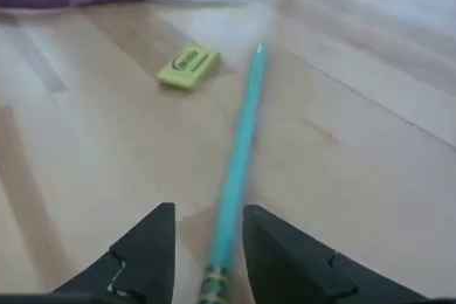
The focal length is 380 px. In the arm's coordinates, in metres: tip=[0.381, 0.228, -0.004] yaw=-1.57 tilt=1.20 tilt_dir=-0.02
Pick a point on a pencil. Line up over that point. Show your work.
Pencil: pixel (233, 193)
Where the gripper would land: (205, 252)
Gap right in the image ≈ 0.012 m
Gap up in the image ≈ 0.026 m
Image right, in the arm's axes = (cos(yaw), sin(yaw)) = (cos(-1.57), sin(-1.57)) = (0.001, -1.000)
Image up, in the arm's axes = (-sin(yaw), cos(yaw)) = (1.000, 0.001)
Move = gap right × image right + gap up × image up = 0.012 × (0.001, -1.000) + 0.026 × (1.000, 0.001) = (0.026, -0.012) m
Target = tip + move = (0.381, 0.228) + (0.026, -0.012) = (0.407, 0.216) m
Distance to move = √(0.026² + (-0.012)²) = 0.029 m
Lined up already (within 0.02 m)? 0.029 ≥ 0.02, so no
